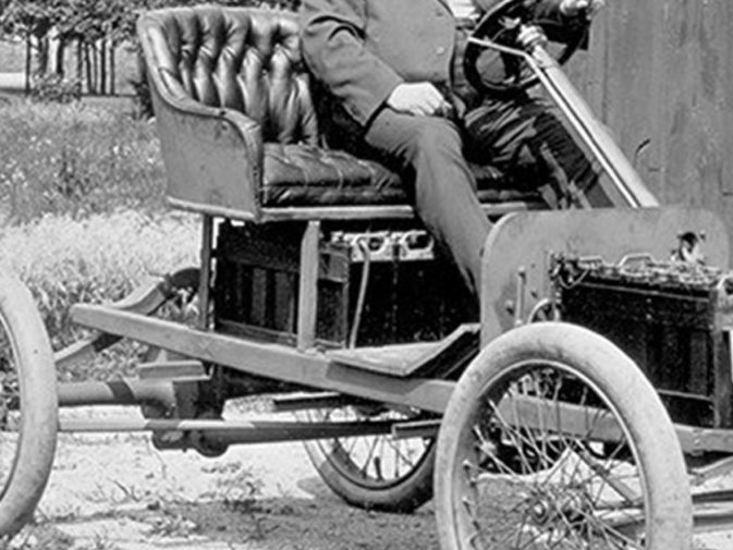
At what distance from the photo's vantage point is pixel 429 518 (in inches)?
313

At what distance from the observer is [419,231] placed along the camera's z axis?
21.7 ft

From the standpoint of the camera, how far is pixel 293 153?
22.1 ft

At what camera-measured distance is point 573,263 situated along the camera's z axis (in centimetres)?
588

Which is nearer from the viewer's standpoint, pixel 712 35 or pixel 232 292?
pixel 232 292

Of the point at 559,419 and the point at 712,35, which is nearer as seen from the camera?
the point at 559,419

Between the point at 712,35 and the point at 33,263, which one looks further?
the point at 33,263

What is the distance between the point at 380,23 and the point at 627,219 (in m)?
1.20

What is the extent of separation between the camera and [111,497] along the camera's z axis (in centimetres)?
816

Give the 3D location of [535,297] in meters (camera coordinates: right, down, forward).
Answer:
(0.44, 0.06, 5.94)

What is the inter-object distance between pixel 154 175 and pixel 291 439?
12564 millimetres

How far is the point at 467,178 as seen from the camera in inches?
249

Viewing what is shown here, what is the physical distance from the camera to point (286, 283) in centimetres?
666

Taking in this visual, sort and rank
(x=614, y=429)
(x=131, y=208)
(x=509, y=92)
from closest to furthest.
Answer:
(x=614, y=429) → (x=509, y=92) → (x=131, y=208)

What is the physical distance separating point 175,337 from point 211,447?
1.26 feet

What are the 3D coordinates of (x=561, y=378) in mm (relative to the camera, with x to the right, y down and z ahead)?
(476, 253, 5598)

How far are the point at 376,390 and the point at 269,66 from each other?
1.53 metres

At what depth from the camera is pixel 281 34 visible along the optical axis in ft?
24.4

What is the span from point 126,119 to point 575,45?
20.9 metres

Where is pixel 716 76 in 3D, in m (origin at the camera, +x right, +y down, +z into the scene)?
(1.40, -0.80, 9.14)

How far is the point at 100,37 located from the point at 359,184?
37.8m

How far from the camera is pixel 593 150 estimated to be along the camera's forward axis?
6.12 metres

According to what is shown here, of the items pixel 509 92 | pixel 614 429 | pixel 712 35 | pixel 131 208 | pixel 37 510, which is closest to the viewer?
pixel 614 429
